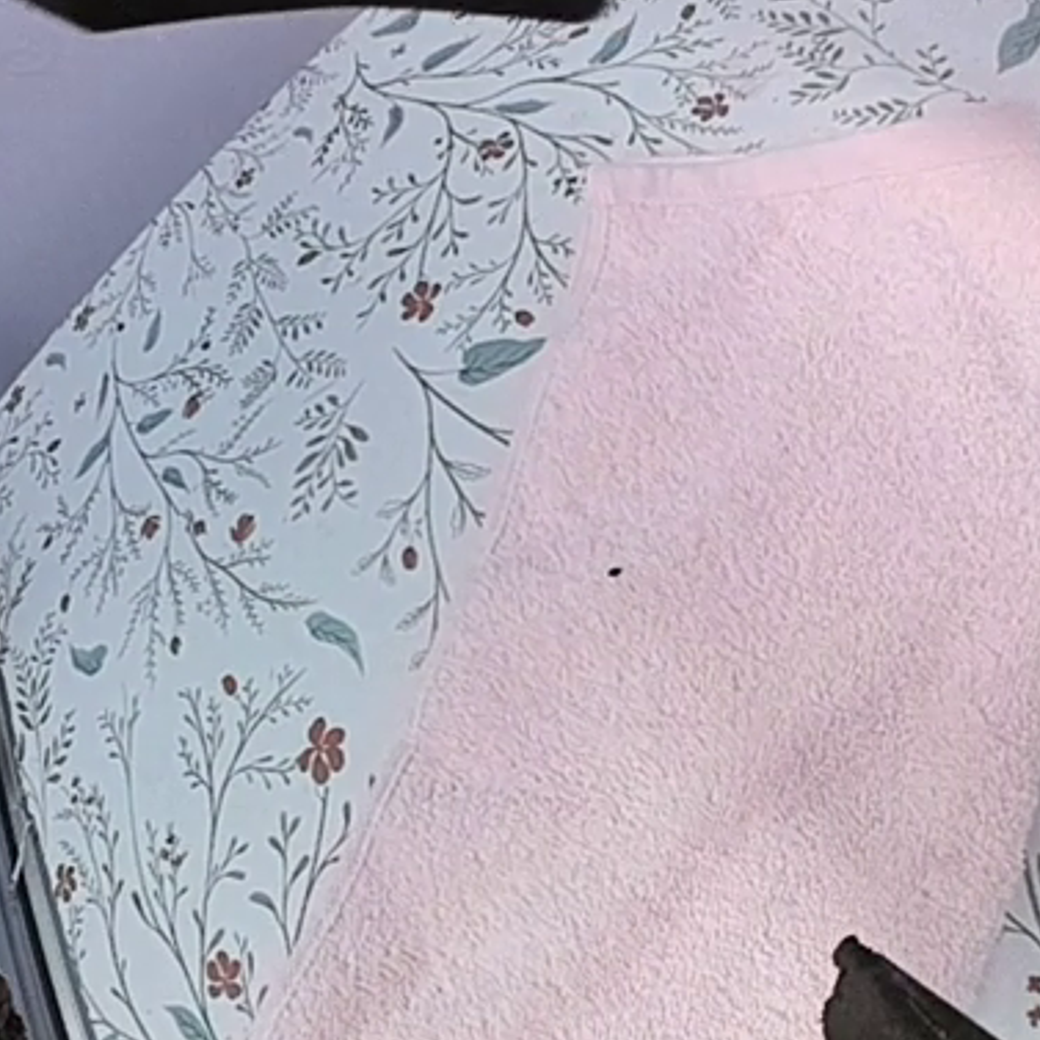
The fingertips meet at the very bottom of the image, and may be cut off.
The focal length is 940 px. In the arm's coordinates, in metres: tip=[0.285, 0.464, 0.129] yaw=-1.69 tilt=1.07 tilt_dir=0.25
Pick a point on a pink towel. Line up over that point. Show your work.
Pink towel: pixel (746, 685)
Going straight down, the gripper lands at: (736, 1011)
Error right in the image: about 0.012 m
Error up in the image: about 0.074 m
Image right, in the arm's axes = (cos(yaw), sin(yaw)) = (cos(-1.69), sin(-1.69)) = (-0.119, -0.993)
Image up, in the arm's axes = (-sin(yaw), cos(yaw)) = (0.993, -0.119)
Move = error right * image right + error up * image up = 0.012 * (-0.119, -0.993) + 0.074 * (0.993, -0.119) = (0.072, -0.021) m
Goal = tip + move = (0.285, 0.464) + (0.072, -0.021) = (0.357, 0.443) m
Length of the move = sqrt(0.072^2 + (-0.021)^2) = 0.075 m
Lined up to begin with (within 0.02 m)? 0.075 >= 0.02, so no
